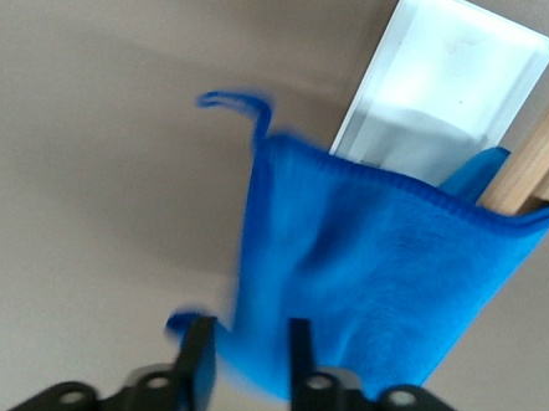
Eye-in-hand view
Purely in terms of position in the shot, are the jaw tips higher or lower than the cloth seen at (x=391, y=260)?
lower
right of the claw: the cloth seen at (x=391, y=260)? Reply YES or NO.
YES
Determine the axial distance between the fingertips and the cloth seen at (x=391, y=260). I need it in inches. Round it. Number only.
2
